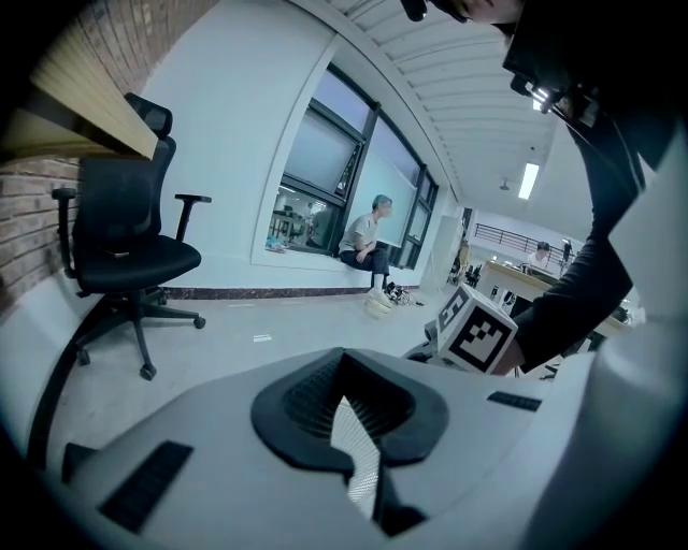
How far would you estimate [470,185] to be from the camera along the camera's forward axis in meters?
3.180

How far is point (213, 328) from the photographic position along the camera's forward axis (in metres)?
0.767

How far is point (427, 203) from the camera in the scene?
333.6 cm

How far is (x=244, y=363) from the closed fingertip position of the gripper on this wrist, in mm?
807

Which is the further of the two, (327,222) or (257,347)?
(327,222)

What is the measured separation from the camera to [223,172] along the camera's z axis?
0.810 m

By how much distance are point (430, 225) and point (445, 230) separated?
1.320ft

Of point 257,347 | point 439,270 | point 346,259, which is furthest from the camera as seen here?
point 439,270

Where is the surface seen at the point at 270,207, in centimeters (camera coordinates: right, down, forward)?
(-53.0, -47.4, 110.4)

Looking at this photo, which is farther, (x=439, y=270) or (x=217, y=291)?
(x=439, y=270)

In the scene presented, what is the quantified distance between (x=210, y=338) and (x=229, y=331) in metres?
0.125

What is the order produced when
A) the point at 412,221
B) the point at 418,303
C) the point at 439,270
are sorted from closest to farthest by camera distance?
the point at 418,303, the point at 412,221, the point at 439,270

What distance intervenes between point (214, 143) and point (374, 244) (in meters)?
1.742

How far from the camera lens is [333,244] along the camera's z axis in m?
2.020

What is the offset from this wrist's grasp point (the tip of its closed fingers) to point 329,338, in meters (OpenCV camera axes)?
(-0.092, 0.410, 0.951)

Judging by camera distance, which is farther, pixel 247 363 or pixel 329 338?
pixel 329 338

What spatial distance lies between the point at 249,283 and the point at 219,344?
57.8 centimetres

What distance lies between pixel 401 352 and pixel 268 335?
941mm

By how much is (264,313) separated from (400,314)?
1.506m

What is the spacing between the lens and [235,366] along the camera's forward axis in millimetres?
605

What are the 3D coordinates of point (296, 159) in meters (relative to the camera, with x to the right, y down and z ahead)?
(-0.456, -1.123, 1.403)

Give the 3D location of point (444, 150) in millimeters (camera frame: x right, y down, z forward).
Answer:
(2011, -2368, 2425)

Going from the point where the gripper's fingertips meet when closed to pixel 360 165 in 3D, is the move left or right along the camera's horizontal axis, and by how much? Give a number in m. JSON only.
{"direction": "right", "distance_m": 0.227}

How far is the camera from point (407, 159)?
2514 mm

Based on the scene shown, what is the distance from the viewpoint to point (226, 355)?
64.1 centimetres

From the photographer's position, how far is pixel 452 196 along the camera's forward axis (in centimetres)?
358.7

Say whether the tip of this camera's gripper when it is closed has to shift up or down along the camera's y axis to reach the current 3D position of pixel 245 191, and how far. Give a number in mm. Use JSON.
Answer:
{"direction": "up", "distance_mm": 602}
